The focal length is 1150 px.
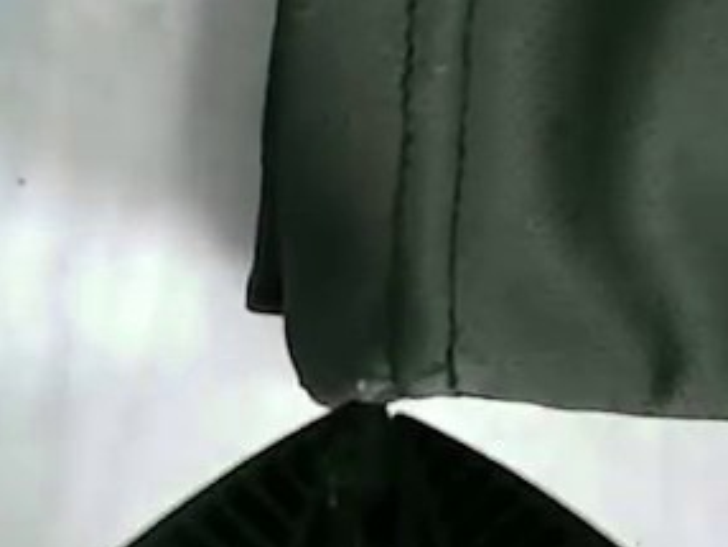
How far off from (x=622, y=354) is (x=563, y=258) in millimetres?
14

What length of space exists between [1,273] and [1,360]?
0.01m

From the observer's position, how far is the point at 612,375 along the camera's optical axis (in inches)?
5.21

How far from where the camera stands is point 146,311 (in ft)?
0.50

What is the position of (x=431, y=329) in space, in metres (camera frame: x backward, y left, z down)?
(-0.127, -0.007, 0.006)

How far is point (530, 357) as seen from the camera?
13.0 cm

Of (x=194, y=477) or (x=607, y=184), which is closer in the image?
(x=607, y=184)

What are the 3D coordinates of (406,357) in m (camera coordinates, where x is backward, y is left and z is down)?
(-0.128, -0.005, 0.009)

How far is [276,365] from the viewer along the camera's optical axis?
0.15m

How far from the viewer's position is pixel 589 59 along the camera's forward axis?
0.12 metres

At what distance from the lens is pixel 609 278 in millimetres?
128

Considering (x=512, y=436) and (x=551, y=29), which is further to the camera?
(x=512, y=436)

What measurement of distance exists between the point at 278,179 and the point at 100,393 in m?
0.05

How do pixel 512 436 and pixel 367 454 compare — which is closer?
pixel 367 454

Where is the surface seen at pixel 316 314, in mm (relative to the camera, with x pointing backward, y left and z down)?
(-129, 5, 5)

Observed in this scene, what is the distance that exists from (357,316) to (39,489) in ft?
0.21

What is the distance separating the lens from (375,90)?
0.388 feet

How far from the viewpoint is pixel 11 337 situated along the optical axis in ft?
0.51

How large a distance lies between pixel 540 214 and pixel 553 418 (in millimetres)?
43

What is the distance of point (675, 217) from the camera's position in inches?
4.93

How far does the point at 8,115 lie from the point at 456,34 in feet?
0.19
